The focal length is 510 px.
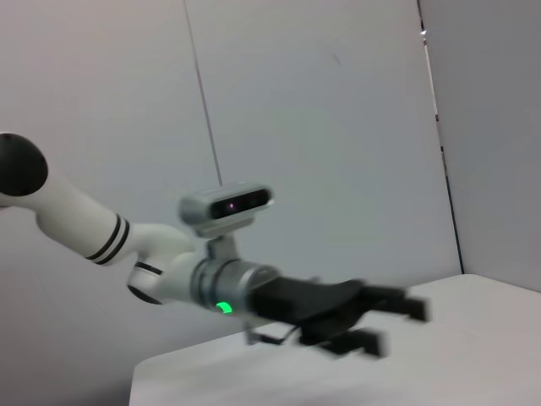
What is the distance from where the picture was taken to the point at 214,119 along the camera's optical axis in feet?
2.756

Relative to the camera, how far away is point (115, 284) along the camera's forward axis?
81.1cm

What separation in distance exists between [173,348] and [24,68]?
489 mm

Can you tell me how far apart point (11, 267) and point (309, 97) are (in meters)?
0.544

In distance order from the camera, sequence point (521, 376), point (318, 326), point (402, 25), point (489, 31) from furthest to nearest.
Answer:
point (402, 25) → point (489, 31) → point (521, 376) → point (318, 326)

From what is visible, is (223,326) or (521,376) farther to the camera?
(223,326)

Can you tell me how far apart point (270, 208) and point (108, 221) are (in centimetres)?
35.9

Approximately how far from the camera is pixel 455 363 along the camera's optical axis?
1.935 feet

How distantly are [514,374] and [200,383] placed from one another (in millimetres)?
373

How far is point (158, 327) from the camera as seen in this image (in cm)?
82.5

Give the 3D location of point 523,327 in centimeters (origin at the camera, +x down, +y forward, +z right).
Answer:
(15.5, 65.0, 31.1)

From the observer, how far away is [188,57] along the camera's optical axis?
0.827 metres

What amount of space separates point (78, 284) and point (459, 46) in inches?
28.28

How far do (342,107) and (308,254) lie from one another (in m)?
0.262

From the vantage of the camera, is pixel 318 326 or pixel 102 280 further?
pixel 102 280

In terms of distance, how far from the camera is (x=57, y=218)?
51.6 centimetres

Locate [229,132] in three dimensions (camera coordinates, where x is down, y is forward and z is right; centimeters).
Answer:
(-11.9, 84.7, -7.7)

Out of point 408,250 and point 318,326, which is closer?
point 318,326

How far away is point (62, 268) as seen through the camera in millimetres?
794

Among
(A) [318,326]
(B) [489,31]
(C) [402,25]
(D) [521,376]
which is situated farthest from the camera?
(C) [402,25]

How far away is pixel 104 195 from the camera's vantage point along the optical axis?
0.804 m

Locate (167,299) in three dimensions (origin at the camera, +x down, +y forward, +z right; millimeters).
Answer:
(106, 572, -121)

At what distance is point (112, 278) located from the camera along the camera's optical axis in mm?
809
